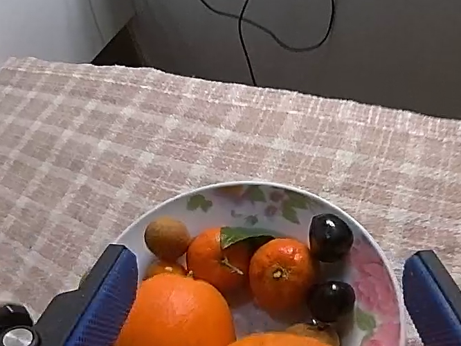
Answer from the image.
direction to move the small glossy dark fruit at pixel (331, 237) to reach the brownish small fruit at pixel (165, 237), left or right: left
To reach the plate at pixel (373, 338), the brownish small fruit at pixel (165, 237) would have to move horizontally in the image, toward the right.
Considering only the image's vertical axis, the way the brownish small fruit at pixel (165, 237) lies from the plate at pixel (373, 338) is up.
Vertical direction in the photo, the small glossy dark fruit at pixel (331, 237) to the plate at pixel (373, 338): down.
